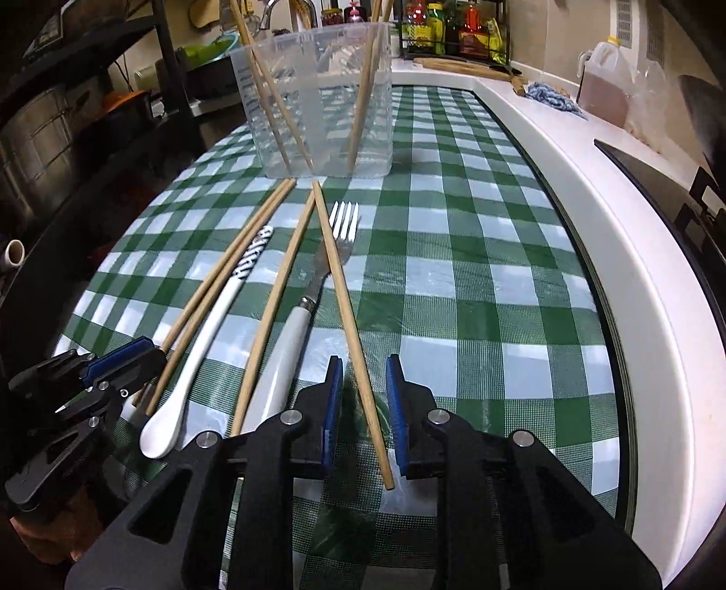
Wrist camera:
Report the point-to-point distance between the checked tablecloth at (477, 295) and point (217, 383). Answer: 6.4 in
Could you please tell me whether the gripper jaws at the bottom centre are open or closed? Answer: They are open.
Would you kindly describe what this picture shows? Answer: Black grippers reach over a green and white checked tablecloth with chopsticks, a fork and a white-handled utensil lying on it, near a clear plastic container holding more chopsticks in a kitchen.
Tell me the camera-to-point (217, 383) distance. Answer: 5.4 in
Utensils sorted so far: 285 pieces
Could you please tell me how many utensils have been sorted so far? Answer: 285 pieces
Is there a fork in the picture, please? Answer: Yes, there is.
